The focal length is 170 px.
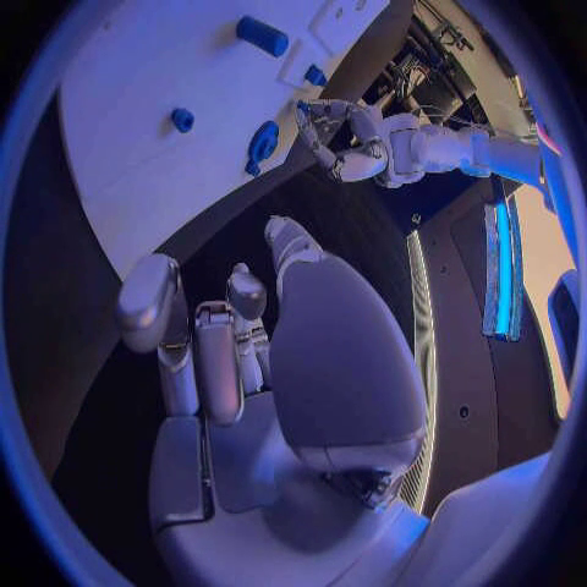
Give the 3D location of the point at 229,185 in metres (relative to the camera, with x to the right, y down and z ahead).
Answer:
(-0.095, -0.138, 0.233)

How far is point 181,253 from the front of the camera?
24.4 centimetres

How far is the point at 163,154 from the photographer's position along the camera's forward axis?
9.5cm

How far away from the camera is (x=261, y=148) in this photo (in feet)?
0.701

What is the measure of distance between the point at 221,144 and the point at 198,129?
0.155 ft

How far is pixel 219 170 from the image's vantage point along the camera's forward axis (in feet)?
0.605

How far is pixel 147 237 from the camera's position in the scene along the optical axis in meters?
0.138

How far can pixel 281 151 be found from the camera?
0.312 metres

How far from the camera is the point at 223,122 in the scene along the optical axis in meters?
0.128

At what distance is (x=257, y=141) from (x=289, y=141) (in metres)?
0.147

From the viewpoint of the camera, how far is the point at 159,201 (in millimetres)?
125

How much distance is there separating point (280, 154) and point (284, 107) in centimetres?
13.5

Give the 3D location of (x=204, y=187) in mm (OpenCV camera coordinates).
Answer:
(-109, -109, 182)

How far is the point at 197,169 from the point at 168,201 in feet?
0.140

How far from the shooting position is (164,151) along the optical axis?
0.094 meters

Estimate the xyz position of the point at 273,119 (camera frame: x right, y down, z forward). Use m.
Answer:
(-0.023, -0.208, 0.195)

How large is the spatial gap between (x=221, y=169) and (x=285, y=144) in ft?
0.619

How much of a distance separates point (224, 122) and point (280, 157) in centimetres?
23.5
